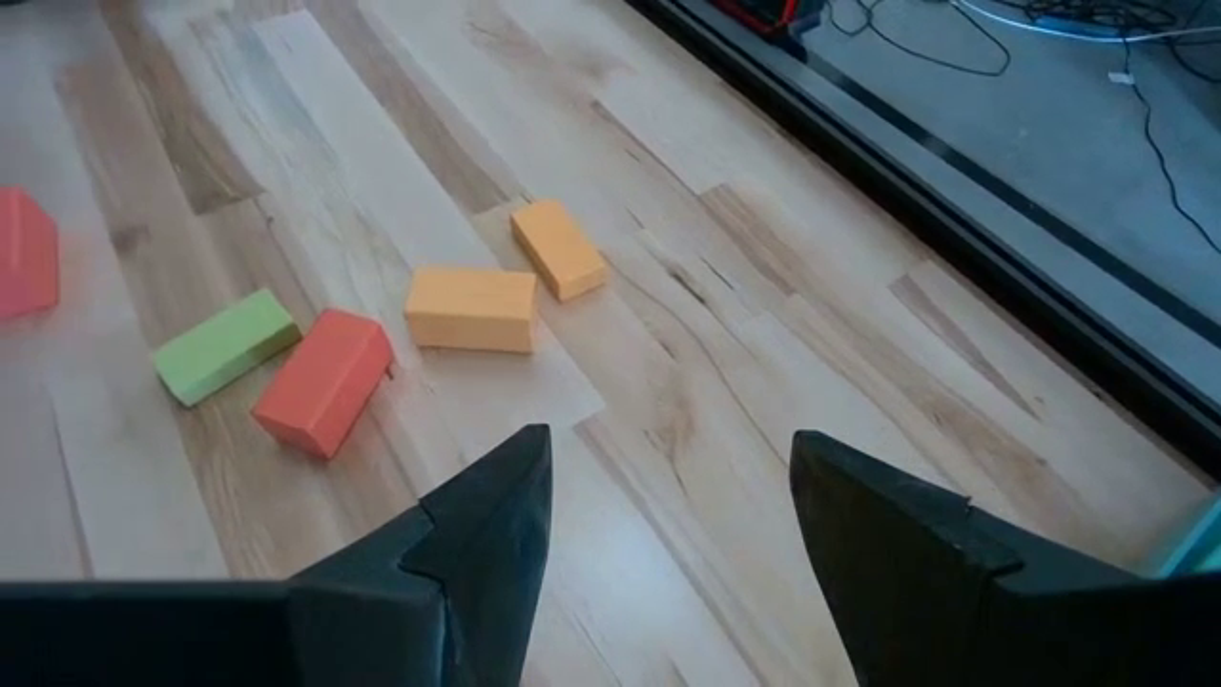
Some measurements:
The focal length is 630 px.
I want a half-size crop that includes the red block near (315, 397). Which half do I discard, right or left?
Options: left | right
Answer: right
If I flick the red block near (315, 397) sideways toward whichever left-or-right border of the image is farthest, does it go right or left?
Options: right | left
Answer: right
